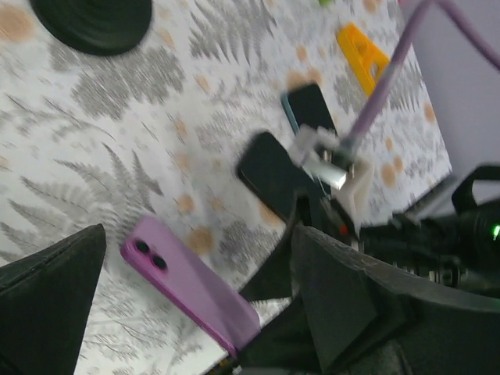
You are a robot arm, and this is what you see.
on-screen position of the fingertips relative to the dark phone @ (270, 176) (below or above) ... below
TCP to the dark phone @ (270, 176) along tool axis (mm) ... 180
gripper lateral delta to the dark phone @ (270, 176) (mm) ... right by 80
